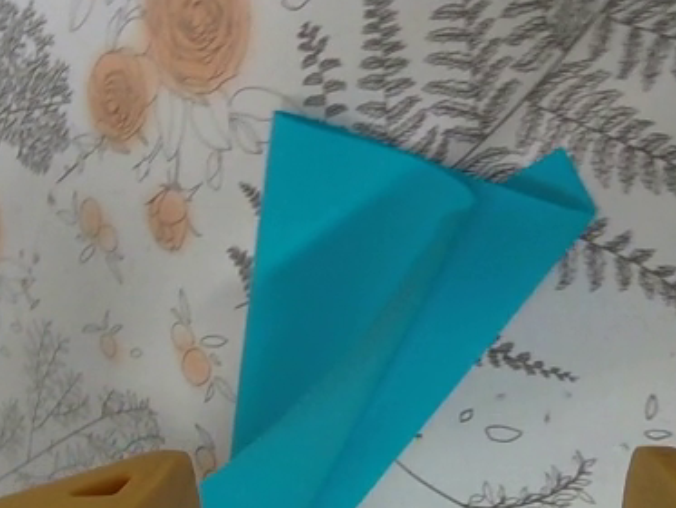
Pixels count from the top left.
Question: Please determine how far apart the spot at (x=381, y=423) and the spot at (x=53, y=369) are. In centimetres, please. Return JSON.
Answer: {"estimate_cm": 14.8}

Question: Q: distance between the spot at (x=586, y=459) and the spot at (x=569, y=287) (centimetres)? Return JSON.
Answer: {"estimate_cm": 3.6}

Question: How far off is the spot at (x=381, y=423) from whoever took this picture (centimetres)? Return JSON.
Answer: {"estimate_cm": 17.3}

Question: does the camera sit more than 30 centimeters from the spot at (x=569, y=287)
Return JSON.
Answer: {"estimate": false}

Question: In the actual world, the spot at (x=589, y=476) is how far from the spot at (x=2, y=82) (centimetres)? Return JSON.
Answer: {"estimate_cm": 22.4}

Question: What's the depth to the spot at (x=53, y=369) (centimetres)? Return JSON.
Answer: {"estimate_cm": 26.9}

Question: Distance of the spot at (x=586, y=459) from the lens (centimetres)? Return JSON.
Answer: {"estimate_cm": 14.4}

